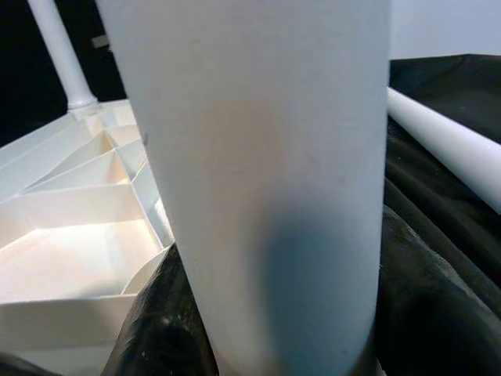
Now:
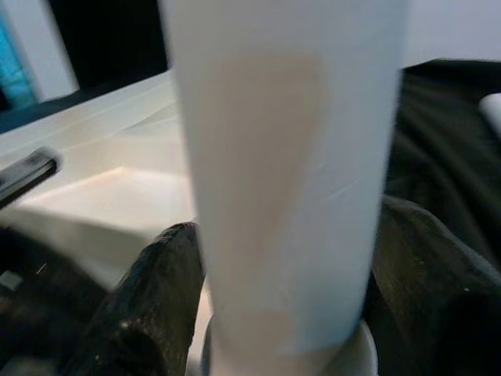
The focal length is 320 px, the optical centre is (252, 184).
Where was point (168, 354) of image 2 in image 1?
on the gripper
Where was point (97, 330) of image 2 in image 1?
on the gripper
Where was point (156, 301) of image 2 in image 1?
on the gripper
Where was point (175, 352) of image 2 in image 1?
on the gripper
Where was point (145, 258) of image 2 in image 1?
on the gripper
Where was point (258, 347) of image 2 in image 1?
out of view
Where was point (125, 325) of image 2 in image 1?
on the gripper
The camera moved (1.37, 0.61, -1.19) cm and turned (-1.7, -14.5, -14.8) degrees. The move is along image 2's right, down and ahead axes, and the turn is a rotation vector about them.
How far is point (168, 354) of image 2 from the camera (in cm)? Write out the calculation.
Same point in image 1: it moves with the camera, so can't triangulate
Depth ≈ 6.2 cm
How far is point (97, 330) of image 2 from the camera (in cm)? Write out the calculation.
Same point in image 1: it moves with the camera, so can't triangulate
Depth ≈ 5.6 cm
